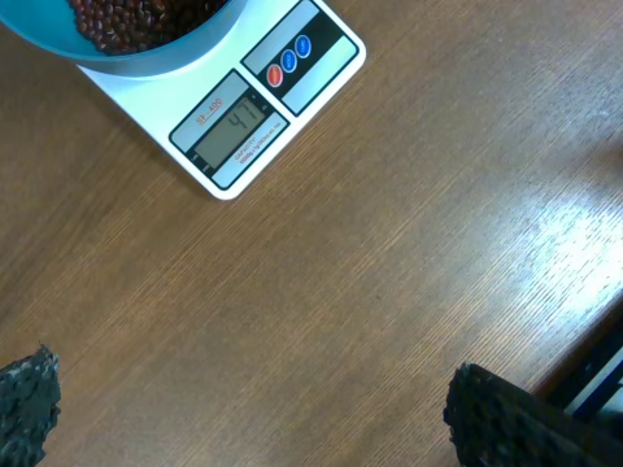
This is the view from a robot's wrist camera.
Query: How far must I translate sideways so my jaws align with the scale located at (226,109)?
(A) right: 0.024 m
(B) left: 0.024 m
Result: B
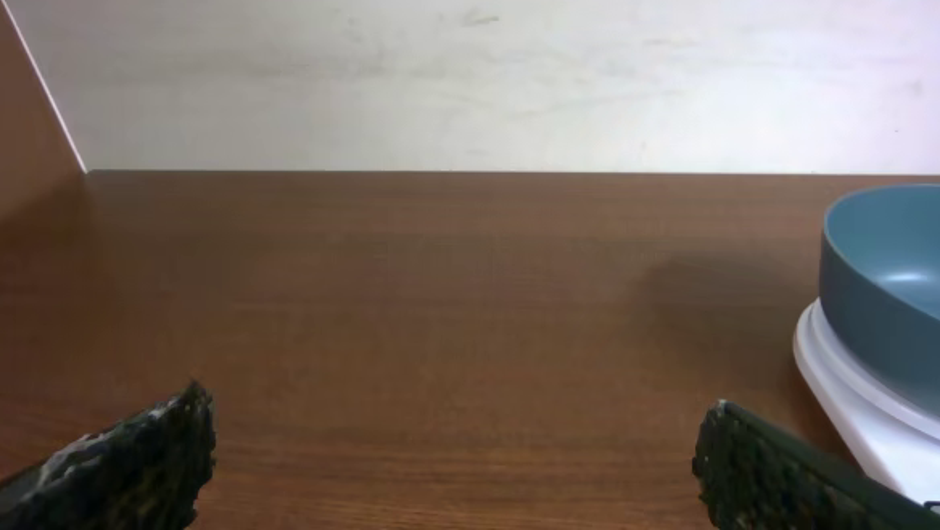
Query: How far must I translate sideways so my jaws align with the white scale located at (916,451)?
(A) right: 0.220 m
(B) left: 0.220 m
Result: A
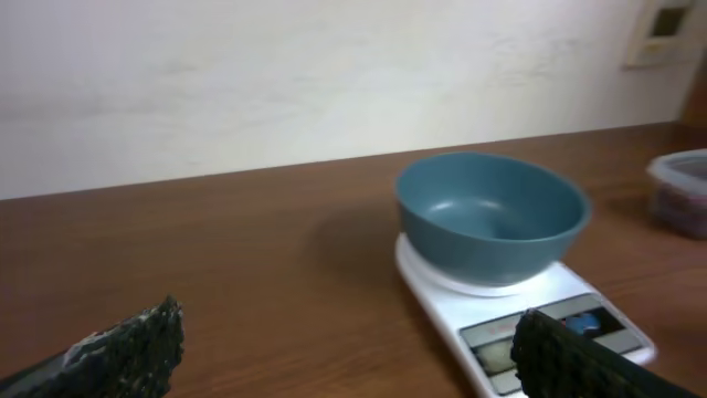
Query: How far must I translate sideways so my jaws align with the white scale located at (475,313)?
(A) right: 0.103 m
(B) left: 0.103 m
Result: A
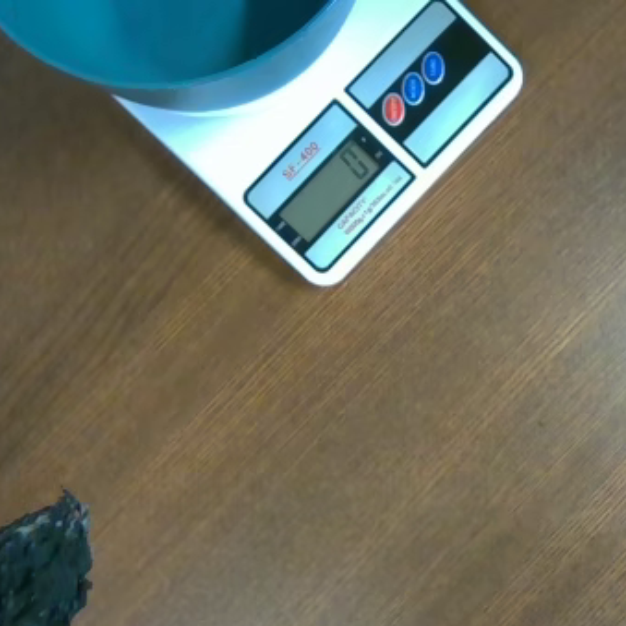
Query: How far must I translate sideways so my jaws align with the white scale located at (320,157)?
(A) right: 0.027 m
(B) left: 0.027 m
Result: B
